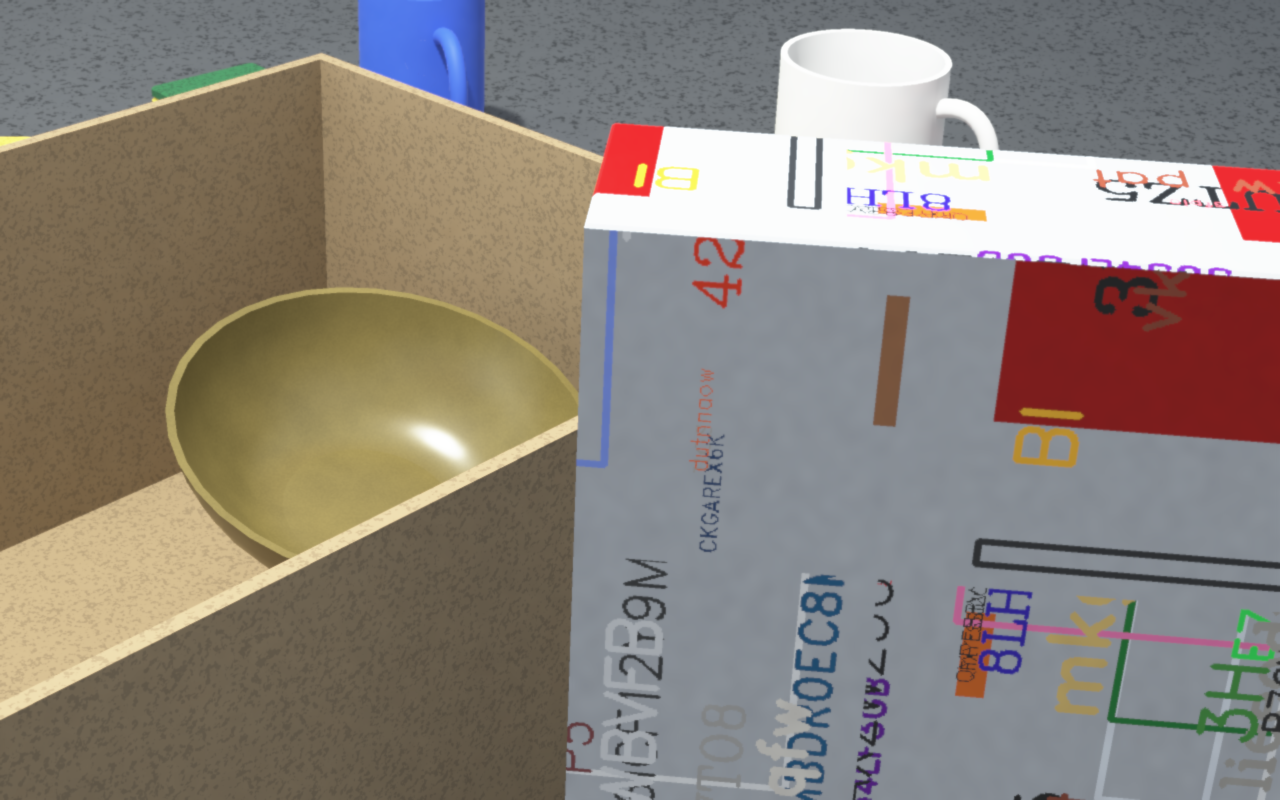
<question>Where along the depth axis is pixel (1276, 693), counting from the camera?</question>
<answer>about 18.2 inches</answer>
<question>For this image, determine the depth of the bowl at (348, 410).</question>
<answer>about 31.9 inches</answer>
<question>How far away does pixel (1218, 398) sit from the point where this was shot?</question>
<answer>about 16.9 inches</answer>
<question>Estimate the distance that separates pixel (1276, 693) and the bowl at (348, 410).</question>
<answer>about 17.1 inches</answer>
